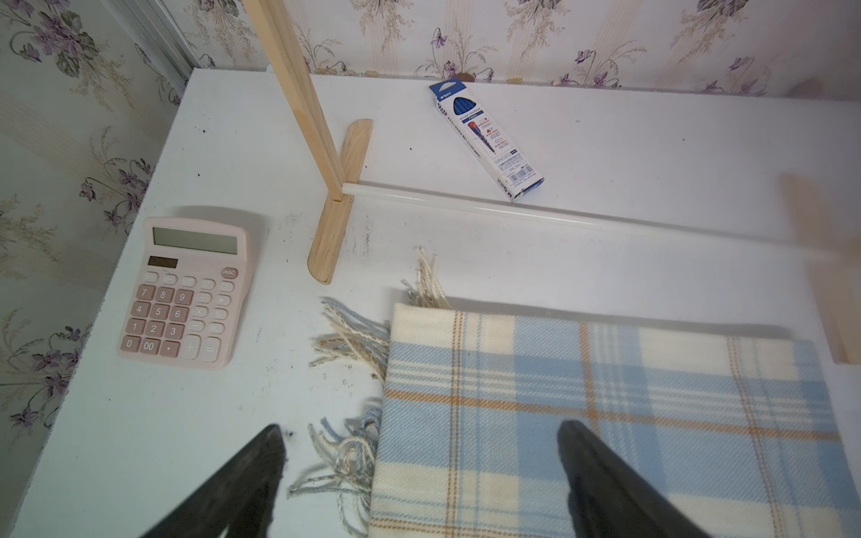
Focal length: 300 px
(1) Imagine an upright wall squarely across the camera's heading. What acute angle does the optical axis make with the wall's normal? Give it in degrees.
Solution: 70
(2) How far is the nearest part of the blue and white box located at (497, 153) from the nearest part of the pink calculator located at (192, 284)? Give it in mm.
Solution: 289
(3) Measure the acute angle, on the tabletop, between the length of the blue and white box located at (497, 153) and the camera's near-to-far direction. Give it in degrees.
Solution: 36
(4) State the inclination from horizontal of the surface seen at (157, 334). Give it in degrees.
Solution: 10
